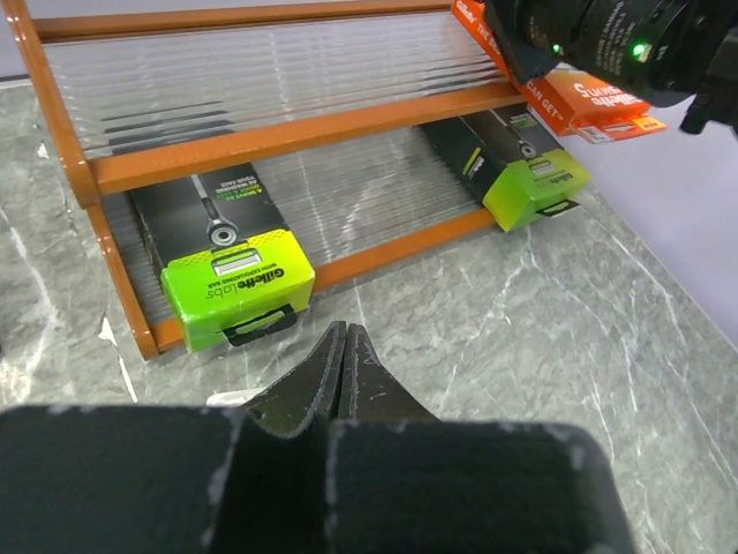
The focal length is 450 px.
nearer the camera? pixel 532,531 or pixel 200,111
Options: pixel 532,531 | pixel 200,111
pixel 532,531
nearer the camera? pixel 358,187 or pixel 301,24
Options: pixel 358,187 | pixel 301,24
pixel 301,24
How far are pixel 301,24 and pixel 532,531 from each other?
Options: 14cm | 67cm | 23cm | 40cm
40cm
